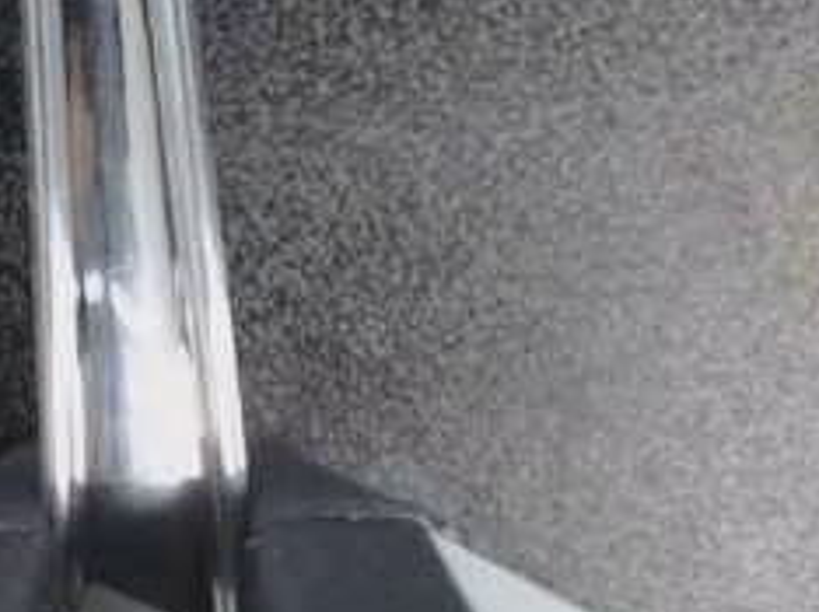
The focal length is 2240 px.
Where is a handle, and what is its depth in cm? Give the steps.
Location: (106, 166)
Endpoints: (37, 305), (230, 299)
Span in pixels = √((230 - 37)² + (305 - 299)²) = 193 px
Real span ≈ 1.1 cm
Depth = focal length × real span / span in pixels = 2240 × 1.1 / 193 = 12.8 cm
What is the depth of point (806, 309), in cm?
17.9
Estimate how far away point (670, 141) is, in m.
0.176
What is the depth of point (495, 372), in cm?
17.7
